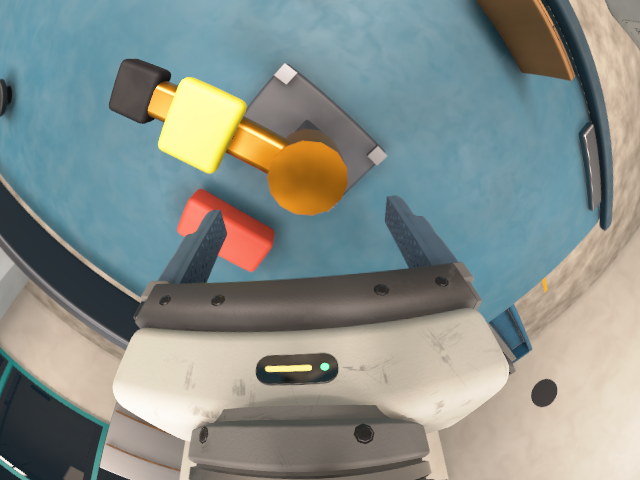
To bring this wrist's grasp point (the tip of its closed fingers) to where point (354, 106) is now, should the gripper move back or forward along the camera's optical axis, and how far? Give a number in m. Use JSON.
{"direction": "forward", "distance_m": 0.079}

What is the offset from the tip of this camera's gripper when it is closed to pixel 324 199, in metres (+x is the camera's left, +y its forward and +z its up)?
(-0.014, 0.000, 0.010)

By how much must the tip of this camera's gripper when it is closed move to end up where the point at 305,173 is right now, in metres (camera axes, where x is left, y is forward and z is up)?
(-0.002, -0.012, 0.025)

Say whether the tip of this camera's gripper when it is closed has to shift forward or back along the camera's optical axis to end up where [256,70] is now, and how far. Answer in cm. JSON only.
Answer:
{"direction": "forward", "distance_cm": 5.0}

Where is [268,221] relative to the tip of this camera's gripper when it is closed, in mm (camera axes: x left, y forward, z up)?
(57, 160, 8)

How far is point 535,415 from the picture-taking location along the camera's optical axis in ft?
6.135

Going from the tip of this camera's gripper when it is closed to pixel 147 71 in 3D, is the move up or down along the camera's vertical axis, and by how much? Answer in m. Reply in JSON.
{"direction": "up", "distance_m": 0.090}

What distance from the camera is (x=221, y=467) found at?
0.030m

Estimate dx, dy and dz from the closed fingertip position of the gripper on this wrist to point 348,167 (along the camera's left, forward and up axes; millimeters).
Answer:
(-43, 105, 64)

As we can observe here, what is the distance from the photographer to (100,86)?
0.187m

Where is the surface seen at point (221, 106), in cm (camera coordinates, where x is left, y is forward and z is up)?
(5.4, 11.5, 7.3)

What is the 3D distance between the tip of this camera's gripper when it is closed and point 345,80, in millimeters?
169

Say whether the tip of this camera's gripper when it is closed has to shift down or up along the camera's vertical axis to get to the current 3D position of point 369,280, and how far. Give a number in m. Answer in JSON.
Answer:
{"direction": "down", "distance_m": 0.029}

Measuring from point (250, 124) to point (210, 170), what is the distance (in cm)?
3.7

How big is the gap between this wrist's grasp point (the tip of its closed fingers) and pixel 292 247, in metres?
0.190

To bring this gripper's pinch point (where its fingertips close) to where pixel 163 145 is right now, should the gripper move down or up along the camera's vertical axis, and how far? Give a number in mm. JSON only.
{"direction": "up", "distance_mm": 41}

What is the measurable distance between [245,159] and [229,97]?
43 mm

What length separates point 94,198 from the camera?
0.912ft

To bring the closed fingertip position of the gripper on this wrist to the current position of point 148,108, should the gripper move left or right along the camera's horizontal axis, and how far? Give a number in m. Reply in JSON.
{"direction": "left", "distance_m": 0.102}

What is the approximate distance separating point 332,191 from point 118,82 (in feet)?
0.562
